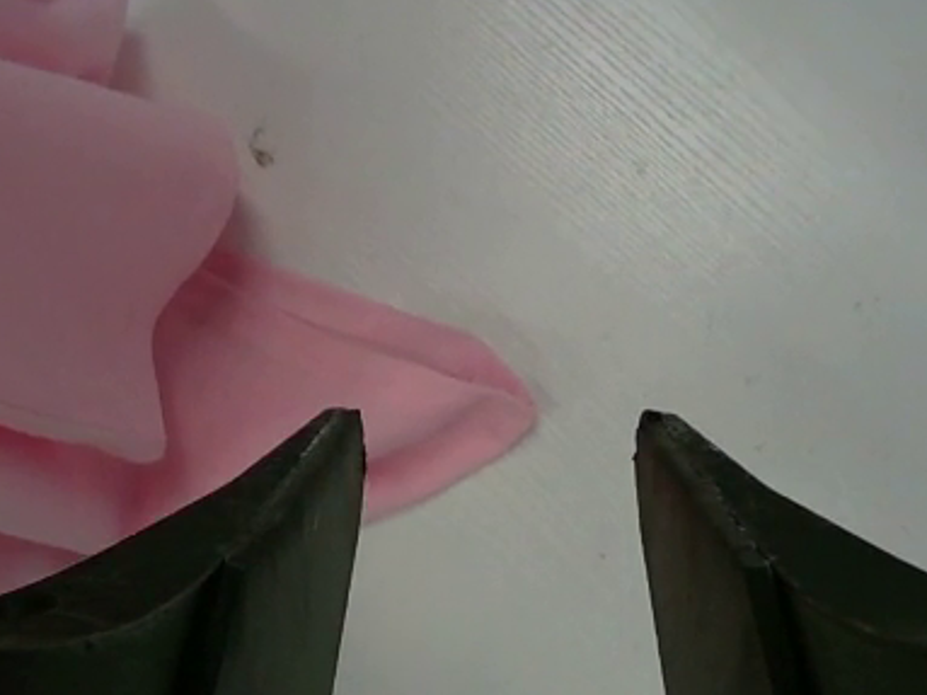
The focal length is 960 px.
Input: Tell me which way, left or right, the TCP should go for the pink cloth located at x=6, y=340.
[A] right [B] left
Output: [B] left
Input: How much approach distance remains between the fingertips and the pink cloth?
[A] 0.061 m [B] 0.037 m [C] 0.169 m [D] 0.102 m
Output: [D] 0.102 m
